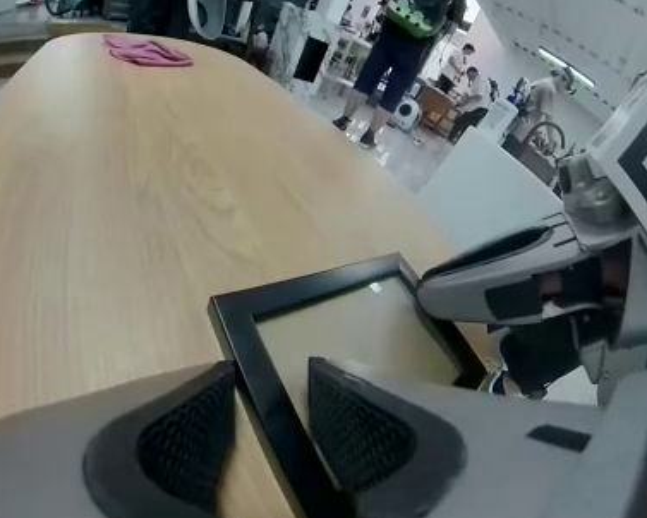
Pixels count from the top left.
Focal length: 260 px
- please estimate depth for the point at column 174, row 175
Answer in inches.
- Around 6.4 inches.
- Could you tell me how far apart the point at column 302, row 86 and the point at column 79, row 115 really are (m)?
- It comes to 2.555 metres.
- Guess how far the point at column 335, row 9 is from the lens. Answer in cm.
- Somewhere near 209.9 centimetres.
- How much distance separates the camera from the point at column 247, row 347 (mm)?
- The camera is 116 millimetres from the point at column 247, row 347.
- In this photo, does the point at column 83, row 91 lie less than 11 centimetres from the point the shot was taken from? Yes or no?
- no
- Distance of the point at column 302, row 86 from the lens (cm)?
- 220.0 centimetres or so.
